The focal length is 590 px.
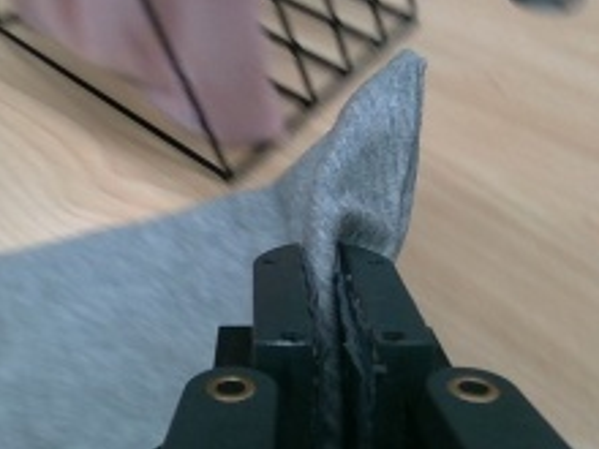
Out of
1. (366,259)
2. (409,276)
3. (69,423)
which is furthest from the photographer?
(409,276)

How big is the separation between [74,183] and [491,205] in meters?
0.191

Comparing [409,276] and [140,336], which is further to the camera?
[409,276]

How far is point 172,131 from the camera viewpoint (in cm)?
29.4

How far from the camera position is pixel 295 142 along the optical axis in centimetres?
29.1

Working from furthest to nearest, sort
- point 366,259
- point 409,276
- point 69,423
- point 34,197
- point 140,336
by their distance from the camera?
point 34,197 → point 409,276 → point 140,336 → point 69,423 → point 366,259

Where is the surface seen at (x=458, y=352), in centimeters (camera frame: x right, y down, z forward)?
(6.0, 4.9, 22.5)

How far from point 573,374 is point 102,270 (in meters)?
0.189

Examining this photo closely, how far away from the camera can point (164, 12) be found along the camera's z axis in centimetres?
23.6

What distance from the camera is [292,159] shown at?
285mm

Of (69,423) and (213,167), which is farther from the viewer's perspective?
(213,167)

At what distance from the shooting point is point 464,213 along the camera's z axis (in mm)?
268

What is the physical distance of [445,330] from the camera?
0.231 m

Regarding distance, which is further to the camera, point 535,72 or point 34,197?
point 535,72

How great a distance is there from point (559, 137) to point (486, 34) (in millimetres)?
83

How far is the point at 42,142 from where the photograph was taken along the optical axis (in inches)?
11.35

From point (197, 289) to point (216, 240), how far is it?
2.4 centimetres

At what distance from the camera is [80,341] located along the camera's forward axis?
0.735 ft

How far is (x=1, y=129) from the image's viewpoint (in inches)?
11.57

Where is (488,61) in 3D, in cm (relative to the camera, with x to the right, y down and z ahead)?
(10.2, -8.8, 33.1)

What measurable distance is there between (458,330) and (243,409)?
0.181 m

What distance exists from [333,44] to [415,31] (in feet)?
0.160

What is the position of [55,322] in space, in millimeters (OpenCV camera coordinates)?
(-97, 39, 229)
